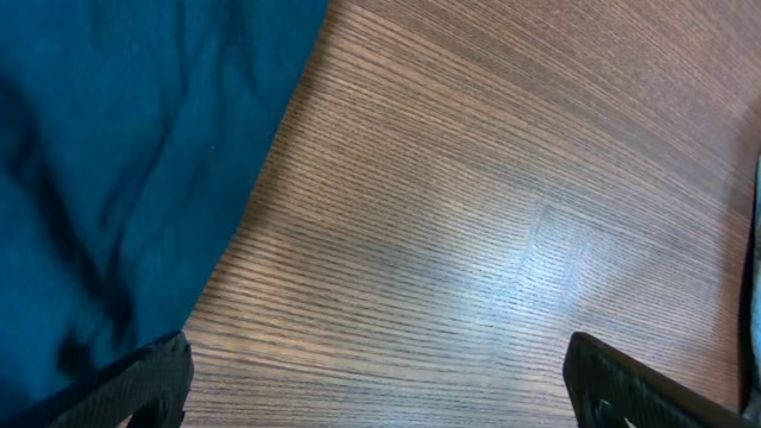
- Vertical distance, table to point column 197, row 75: 1.2 inches
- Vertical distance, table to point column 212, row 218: 0.9 inches
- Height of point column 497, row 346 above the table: 0.0 inches
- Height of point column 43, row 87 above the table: 1.5 inches
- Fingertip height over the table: 2.2 inches
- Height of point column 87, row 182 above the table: 1.3 inches
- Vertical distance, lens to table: 5.5 inches
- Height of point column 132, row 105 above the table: 1.3 inches
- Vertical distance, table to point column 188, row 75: 1.3 inches
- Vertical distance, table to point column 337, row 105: 0.0 inches
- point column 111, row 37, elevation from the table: 1.4 inches
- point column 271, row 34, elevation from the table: 1.0 inches
